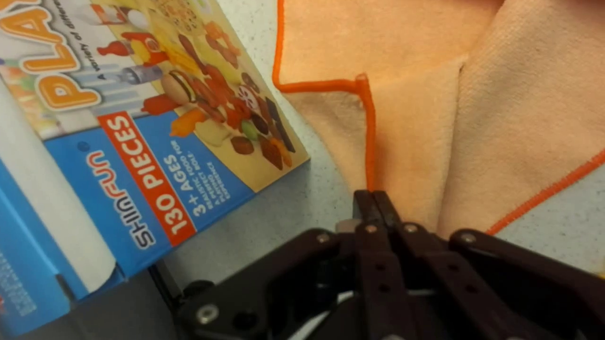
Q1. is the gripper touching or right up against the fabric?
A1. Yes, the gripper tips are at the edge of the fabric.

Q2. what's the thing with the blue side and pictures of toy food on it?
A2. a Shinfun play food toy box

Q3. Which of the two, the point at (450, 41) or the point at (294, 157), is further from the camera?
A3. It's the point at (294, 157).

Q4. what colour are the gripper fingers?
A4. black

Q5. Estimate the distance between the camera and the point at (163, 40). (Unit: centimeters)
A5. 20.4 cm or so.

Q6. Can you tell me whether the point at (99, 78) or the cloth at (416, 123) is closer to the camera?
A6. The point at (99, 78) is in front.

